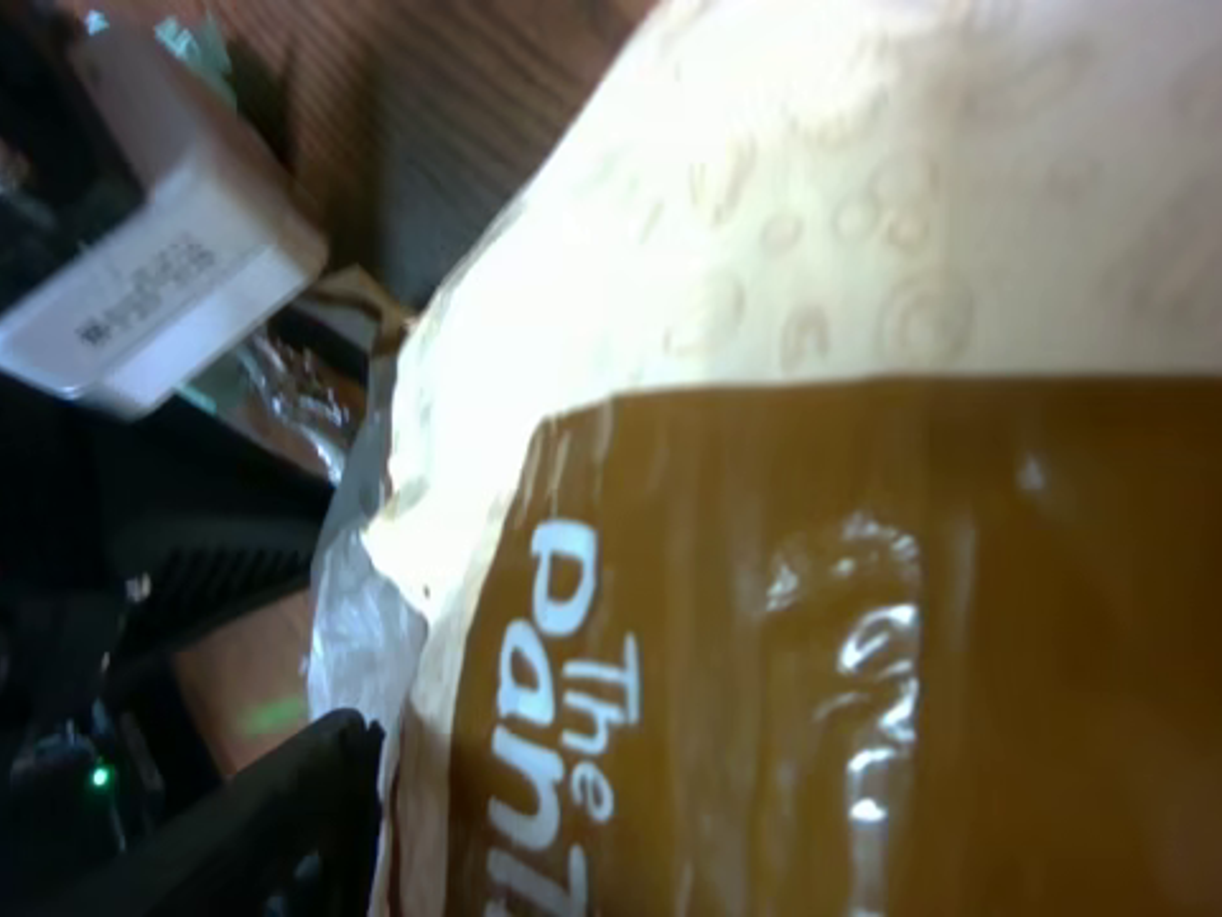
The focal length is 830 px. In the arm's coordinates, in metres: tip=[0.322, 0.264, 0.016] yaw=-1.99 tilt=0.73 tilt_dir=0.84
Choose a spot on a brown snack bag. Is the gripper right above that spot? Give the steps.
Brown snack bag: at (864, 533)
Where the gripper would land: (841, 676)
Error right in the picture ~ 0.023 m
Error up in the picture ~ 0.033 m
Picture right, in the arm's axes = (cos(yaw), sin(yaw)) = (cos(-1.99), sin(-1.99)) = (-0.407, -0.913)
Picture up, in the arm's axes = (-sin(yaw), cos(yaw)) = (0.913, -0.407)
Move = error right * picture right + error up * picture up = 0.023 * (-0.407, -0.913) + 0.033 * (0.913, -0.407) = (0.021, -0.034) m
Target = tip + move = (0.322, 0.264) + (0.021, -0.034) = (0.343, 0.230) m
Length of the move = sqrt(0.021**2 + (-0.034)**2) = 0.040 m
Lined up (within 0.02 m)? 0.040 >= 0.02, so no
